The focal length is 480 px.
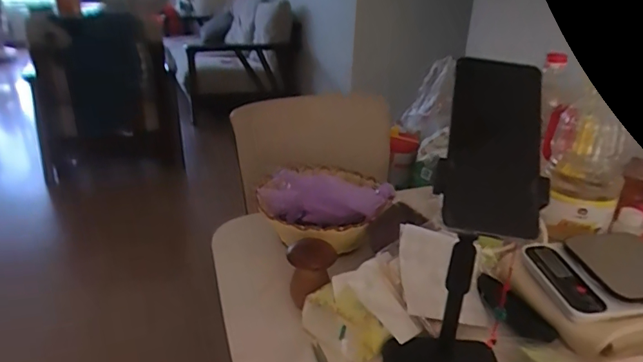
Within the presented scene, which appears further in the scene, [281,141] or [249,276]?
[281,141]

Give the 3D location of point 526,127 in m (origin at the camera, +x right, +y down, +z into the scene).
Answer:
(0.174, -0.046, 0.403)

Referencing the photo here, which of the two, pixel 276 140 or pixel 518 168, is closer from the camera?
pixel 518 168

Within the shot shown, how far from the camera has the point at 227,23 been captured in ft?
7.184

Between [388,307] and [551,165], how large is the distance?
0.359 m

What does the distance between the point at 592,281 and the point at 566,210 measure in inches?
5.32

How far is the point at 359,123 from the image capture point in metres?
1.240

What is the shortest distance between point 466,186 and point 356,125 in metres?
0.872

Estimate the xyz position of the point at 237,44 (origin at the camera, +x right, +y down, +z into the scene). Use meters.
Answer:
(-0.399, -0.646, 2.258)

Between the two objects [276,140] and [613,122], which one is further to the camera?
[276,140]

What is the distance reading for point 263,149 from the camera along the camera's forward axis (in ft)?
3.714

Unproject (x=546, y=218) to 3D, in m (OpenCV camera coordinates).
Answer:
(0.328, 0.054, 0.693)

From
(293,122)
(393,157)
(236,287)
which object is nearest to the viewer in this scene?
(236,287)

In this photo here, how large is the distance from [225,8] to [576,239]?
1827 mm

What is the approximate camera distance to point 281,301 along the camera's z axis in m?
0.607

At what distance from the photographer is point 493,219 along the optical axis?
367mm

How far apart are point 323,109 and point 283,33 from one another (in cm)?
121.0

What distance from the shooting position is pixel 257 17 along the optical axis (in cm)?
212.2

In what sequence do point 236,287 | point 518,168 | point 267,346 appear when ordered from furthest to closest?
point 236,287 → point 267,346 → point 518,168

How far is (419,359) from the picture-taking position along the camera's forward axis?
51.9 cm

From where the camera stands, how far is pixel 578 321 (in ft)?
1.753

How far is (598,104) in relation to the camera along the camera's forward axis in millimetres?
647

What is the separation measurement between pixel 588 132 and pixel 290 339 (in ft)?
1.608
